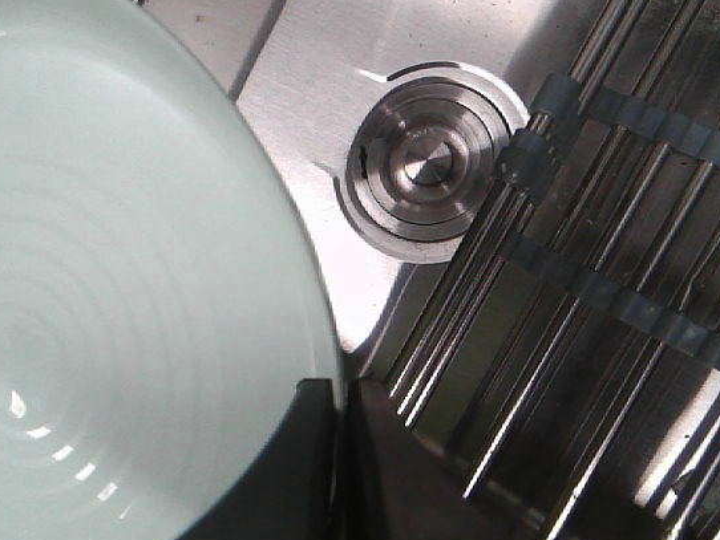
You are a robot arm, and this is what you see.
What's the camera depth reading for the surface at (298, 17)?
Answer: 0.474 meters.
Could you estimate how far the plate near (80, 299) is from the camera?
Answer: 0.141 meters.
Using depth, how far is the surface at (351, 96) from the plate near (80, 299)?
Answer: 0.343 meters.
Which lies at a shorter distance from the camera: the surface at (257, 524) or the surface at (409, 206)?
Answer: The surface at (257, 524).
depth of the surface at (627, 36)
Answer: 0.348 meters.
camera to the surface at (351, 96) distance pls
Answer: 0.455 meters.
